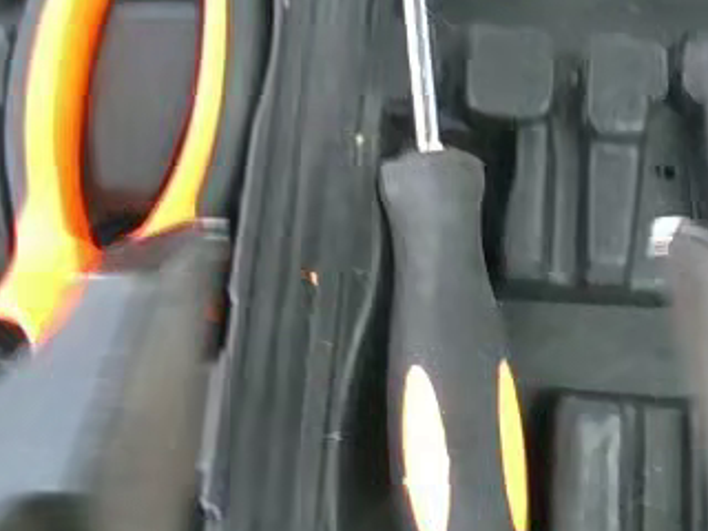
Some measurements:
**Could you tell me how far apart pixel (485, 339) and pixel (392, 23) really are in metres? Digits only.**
0.065

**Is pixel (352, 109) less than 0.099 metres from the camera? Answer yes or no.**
No

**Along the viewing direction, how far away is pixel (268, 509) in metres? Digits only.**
0.145

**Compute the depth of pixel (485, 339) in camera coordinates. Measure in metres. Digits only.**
0.149

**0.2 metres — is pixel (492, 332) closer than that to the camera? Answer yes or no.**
Yes

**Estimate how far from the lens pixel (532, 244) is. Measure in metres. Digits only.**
0.165

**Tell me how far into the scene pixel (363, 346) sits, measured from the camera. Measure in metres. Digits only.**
0.156

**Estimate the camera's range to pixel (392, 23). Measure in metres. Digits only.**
0.169

